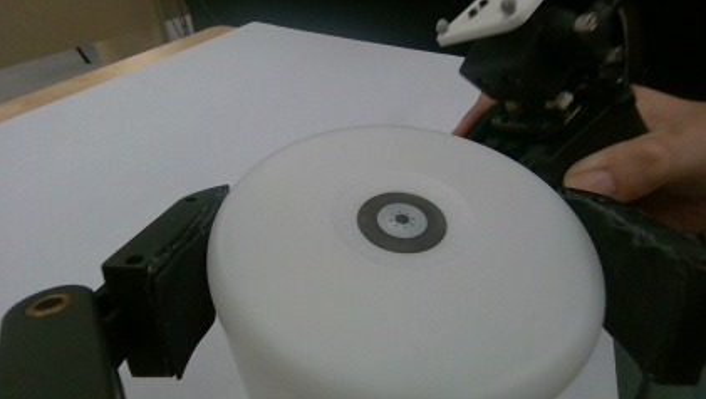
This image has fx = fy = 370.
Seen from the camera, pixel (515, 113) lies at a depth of 176 millimetres.
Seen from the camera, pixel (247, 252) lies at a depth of 67 millimetres.
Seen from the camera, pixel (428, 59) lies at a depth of 477 millimetres.
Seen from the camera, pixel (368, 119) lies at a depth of 355 millimetres.
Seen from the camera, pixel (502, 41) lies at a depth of 155 millimetres.
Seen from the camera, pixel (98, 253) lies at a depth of 223 millimetres.
